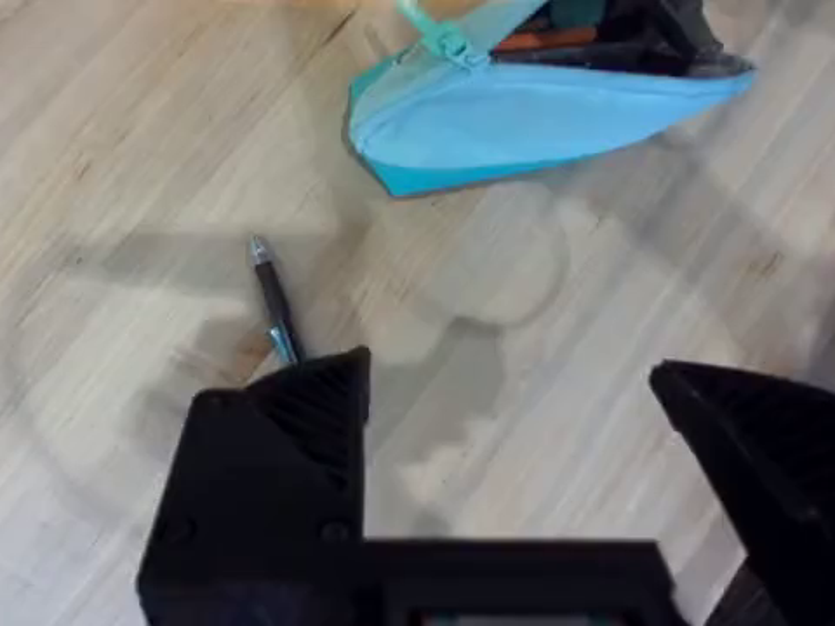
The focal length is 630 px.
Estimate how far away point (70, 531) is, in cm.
35.6
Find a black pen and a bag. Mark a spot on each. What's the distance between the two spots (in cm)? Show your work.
Black pen: pixel (280, 324), depth ≈ 37.5 cm
Bag: pixel (489, 105), depth ≈ 33.3 cm
Difference in the image plane ≈ 16.3 cm
Depth difference = 37.5 - 33.3 = 4.2 cm
Total distance = sqrt(difference in the image plane^2 + depth difference^2) = sqrt(16.3^2 + 4.2^2) = 16.8 cm
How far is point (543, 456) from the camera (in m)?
0.420
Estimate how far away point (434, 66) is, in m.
0.313
